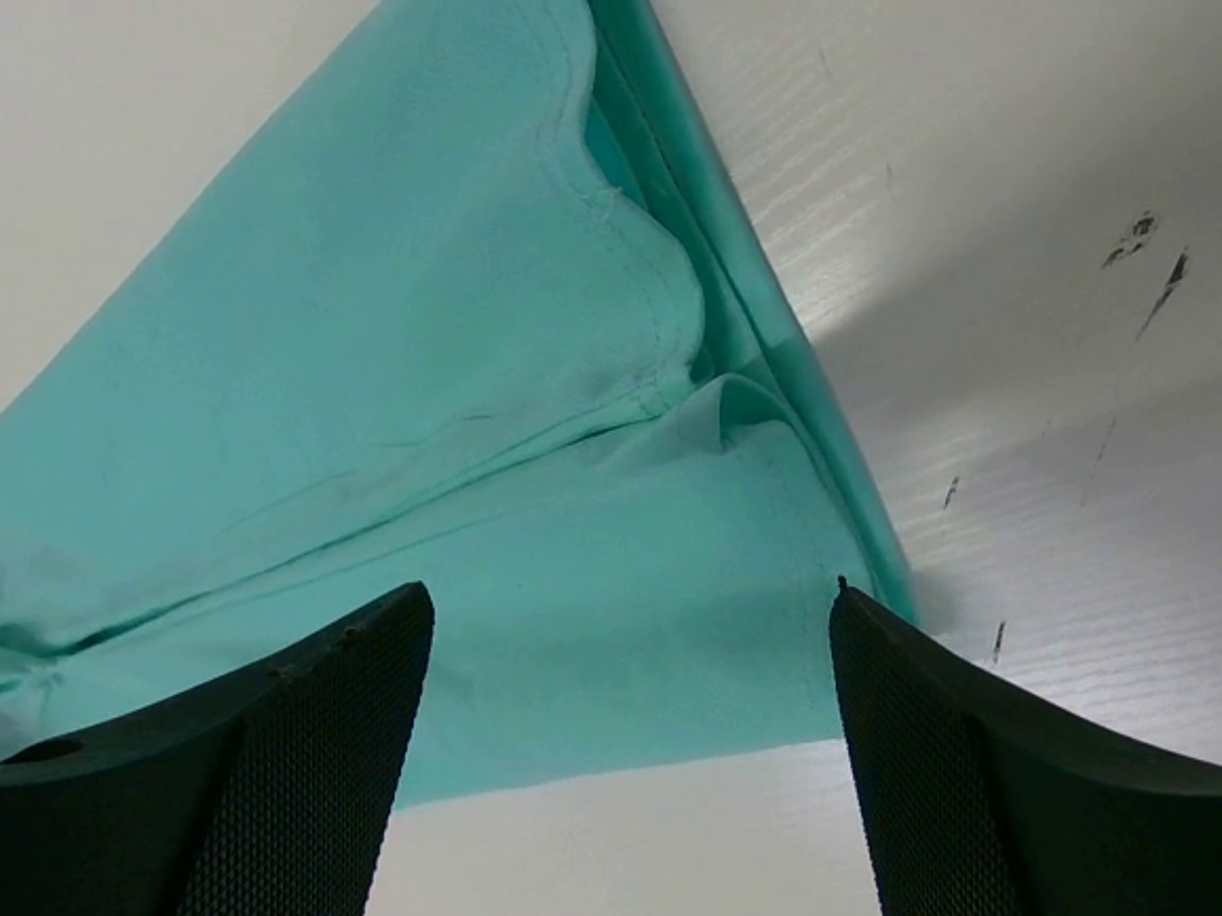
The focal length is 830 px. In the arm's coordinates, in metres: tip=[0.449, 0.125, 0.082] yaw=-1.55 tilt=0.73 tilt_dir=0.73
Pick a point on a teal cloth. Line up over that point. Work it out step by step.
Teal cloth: at (399, 359)
Spot straight below the gripper: (764, 507)
Gap right in the picture ≈ -0.112 m
Gap up in the picture ≈ 0.027 m
Picture right, in the arm's axes = (cos(yaw), sin(yaw)) = (cos(-1.55), sin(-1.55)) = (0.021, -1.000)
Picture up, in the arm's axes = (-sin(yaw), cos(yaw)) = (1.000, 0.021)
Move = gap right × picture right + gap up × picture up = -0.112 × (0.021, -1.000) + 0.027 × (1.000, 0.021) = (0.025, 0.113) m
Goal = tip + move = (0.449, 0.125) + (0.025, 0.113) = (0.474, 0.238) m
Length of the move = √(0.025² + 0.113²) = 0.116 m
Lined up before moving (within 0.02 m)? 0.116 ≥ 0.02, so no
